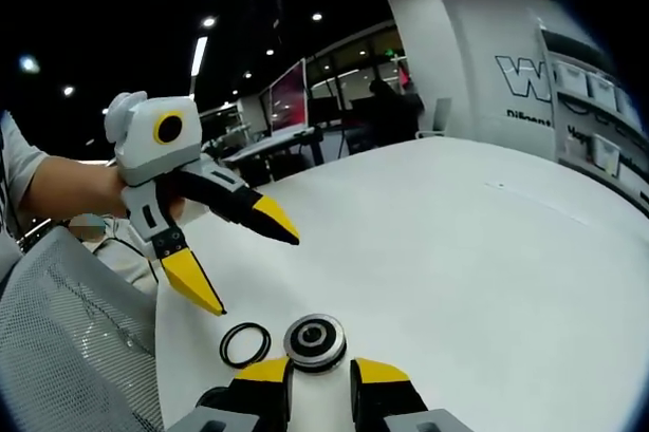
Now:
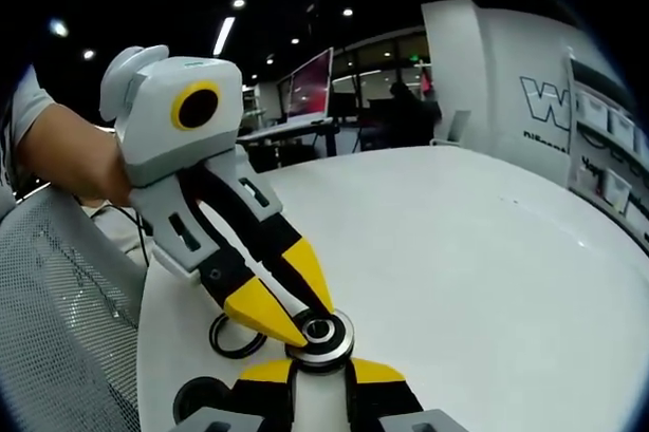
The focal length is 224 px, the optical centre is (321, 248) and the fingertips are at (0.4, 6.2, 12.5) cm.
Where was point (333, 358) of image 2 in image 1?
[326, 358]
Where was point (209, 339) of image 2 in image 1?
[220, 354]
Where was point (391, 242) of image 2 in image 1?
[380, 243]
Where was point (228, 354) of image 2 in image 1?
[238, 365]
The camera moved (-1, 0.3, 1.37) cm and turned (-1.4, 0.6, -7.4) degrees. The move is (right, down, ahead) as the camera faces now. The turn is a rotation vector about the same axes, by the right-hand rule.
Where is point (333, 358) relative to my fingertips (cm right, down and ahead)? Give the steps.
Same point in image 1: (326, 358)
Lens distortion: too large to triangulate
Depth ≈ 11.3 cm
Right of the camera ≈ 0.7 cm
Down from the camera ≈ 6.1 cm
Offset = (right, down, depth) - fingertips = (0.7, 6.1, 11.3) - (0.4, 6.2, 12.5) = (0.3, -0.1, -1.2) cm
Between the fingers? yes
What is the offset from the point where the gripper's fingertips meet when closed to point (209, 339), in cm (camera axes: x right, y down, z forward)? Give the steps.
Same point in image 1: (220, 354)
Lens distortion: too large to triangulate
Depth ≈ 14.2 cm
Right of the camera ≈ -8.3 cm
Down from the camera ≈ 6.8 cm
Offset = (right, down, depth) - fingertips = (-8.3, 6.8, 14.2) - (0.4, 6.2, 12.5) = (-8.7, 0.6, 1.7) cm
Between the fingers? no
